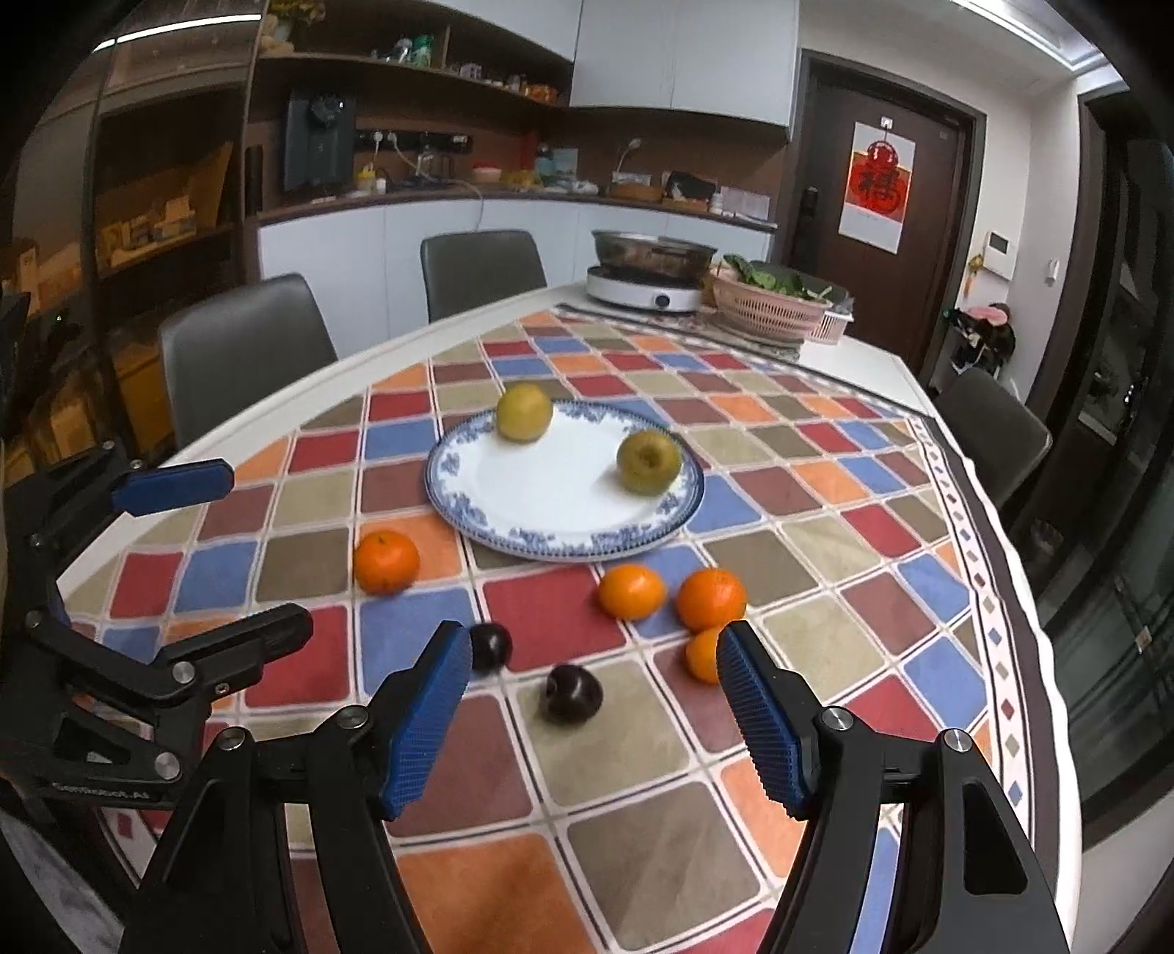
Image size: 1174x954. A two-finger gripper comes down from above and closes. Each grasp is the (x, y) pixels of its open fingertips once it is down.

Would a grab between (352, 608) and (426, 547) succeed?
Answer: Yes

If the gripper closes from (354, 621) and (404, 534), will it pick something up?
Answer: Yes

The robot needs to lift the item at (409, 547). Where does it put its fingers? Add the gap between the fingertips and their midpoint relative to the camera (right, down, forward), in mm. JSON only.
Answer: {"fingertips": [[340, 578], [440, 566]], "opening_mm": 64, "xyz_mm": [-122, 40, 251]}

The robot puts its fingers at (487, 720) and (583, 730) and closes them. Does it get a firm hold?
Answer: No

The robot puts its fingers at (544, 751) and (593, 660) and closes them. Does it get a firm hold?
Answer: Yes

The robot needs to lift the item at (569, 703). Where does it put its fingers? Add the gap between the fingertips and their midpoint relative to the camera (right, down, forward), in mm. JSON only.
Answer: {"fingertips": [[522, 696], [621, 709]], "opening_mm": 47, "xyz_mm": [-11, 94, 202]}

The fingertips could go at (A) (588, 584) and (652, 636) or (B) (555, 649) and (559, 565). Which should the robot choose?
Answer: A

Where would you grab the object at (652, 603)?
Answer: [[583, 602], [673, 605]]

